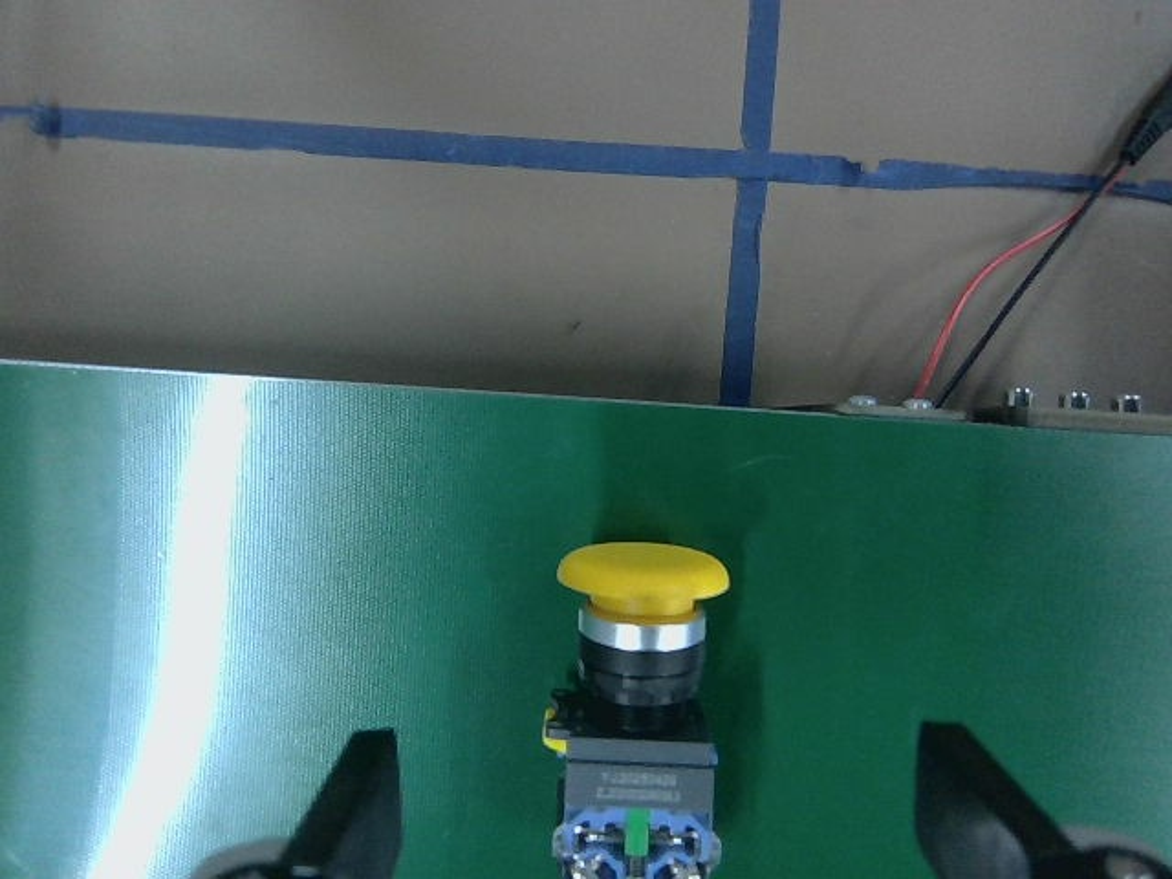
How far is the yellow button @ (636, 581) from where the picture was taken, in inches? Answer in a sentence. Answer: In camera coordinates, the yellow button @ (636, 581) has a depth of 7.6 inches.
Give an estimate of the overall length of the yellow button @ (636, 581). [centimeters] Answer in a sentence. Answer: Tip to tip, the yellow button @ (636, 581) measures about 3.9 centimeters.
